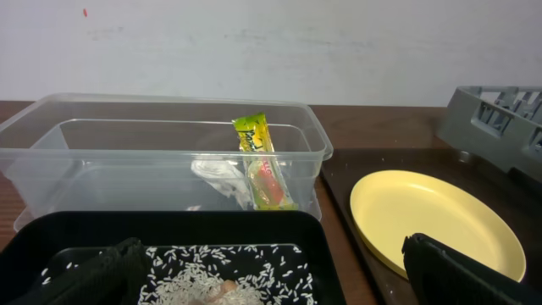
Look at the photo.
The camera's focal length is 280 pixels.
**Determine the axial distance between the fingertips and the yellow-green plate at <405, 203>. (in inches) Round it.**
9 in

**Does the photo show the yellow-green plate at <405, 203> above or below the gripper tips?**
above

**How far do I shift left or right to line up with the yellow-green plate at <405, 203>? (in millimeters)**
176 mm right

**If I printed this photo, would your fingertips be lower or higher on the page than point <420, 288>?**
higher

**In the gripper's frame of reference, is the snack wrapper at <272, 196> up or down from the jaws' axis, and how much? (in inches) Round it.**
4 in down

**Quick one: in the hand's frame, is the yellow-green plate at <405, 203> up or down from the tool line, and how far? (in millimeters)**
149 mm down

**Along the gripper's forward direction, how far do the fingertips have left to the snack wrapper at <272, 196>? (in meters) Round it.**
0.17 m

